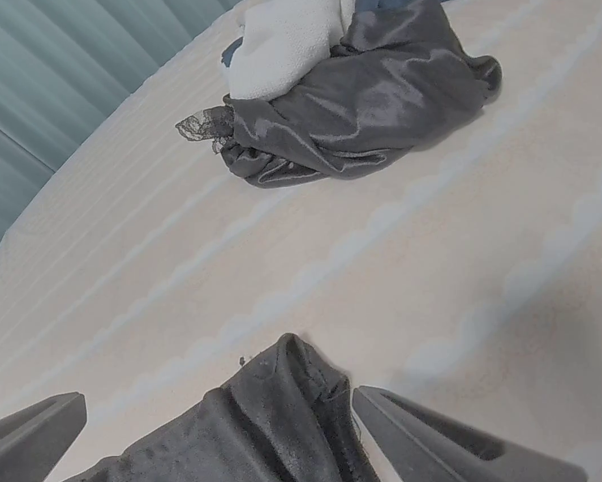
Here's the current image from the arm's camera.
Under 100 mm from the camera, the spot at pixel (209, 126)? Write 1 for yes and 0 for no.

0

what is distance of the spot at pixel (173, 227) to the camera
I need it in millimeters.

270 mm

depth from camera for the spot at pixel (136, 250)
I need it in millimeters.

280 mm

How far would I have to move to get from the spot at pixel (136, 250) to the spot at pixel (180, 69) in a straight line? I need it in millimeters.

629 mm

